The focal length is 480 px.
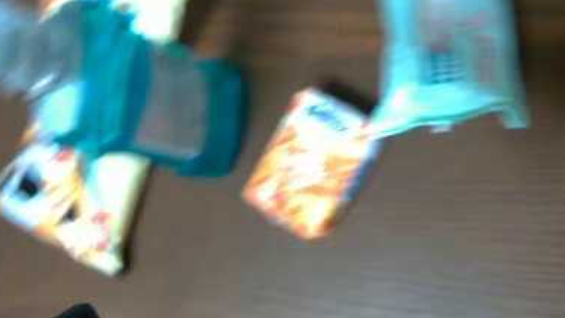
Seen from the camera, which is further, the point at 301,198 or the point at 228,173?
the point at 228,173

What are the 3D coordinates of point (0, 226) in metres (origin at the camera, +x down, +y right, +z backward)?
(0.054, -0.225, -0.411)

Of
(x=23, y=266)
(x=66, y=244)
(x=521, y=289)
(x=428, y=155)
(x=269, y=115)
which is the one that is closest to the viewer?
(x=521, y=289)

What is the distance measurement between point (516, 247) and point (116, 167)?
0.26m

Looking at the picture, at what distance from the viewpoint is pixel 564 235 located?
239mm

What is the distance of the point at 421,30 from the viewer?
0.25 m

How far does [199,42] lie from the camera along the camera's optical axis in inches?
13.99

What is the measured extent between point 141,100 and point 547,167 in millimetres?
213

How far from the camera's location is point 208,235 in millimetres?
329

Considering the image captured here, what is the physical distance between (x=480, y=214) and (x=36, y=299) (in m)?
0.33

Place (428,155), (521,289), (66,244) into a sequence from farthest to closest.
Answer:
(66,244), (428,155), (521,289)

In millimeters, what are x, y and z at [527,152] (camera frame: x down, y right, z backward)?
(-4, 134, -252)

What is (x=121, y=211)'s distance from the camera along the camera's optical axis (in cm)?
33.9

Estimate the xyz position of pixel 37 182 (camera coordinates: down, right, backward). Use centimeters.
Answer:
(1.6, -16.7, -34.9)

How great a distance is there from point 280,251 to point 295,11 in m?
0.16

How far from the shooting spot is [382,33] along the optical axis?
0.30m

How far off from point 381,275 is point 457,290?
4.3 cm

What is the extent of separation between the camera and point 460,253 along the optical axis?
26.0cm

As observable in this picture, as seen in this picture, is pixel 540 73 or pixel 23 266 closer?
pixel 540 73

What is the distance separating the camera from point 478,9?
0.24 metres

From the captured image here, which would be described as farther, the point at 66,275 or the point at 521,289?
the point at 66,275

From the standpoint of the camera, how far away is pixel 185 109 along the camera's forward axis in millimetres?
274

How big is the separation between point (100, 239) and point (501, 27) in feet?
0.93
